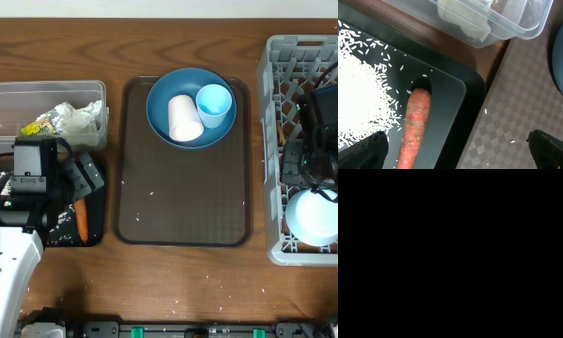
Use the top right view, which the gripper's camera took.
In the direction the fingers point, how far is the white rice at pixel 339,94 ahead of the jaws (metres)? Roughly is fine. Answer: ~0.08m
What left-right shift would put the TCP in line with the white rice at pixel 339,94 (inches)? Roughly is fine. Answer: left by 5in
